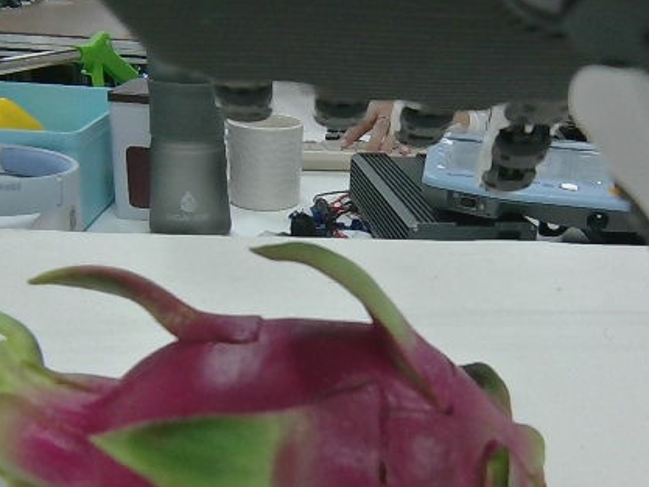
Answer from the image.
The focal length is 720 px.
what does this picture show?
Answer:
it shows a dragon fruit on a white surface beneath a robot's gripper, with a cluttered work table behind it.
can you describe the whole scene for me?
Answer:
a pink dragon fruit with green-tipped scales lies on a white surface in the foreground, with dark gripper parts hanging down from the top. behind it is a cluttered table with a grey bottle, a white textured cup, a light blue bin, some wires and a black ribbed box. a person's hand is also visible in the background.
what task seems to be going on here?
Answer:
probably reaching for a dragon fruit
Judging by depth only, is the spot at pixel (509, 459) nearer to the viewer than the fruit at (276, 481)? Return a boolean.
Answer:
false
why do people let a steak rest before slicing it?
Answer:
resting helps the meat hold on to its juices when you cut it.
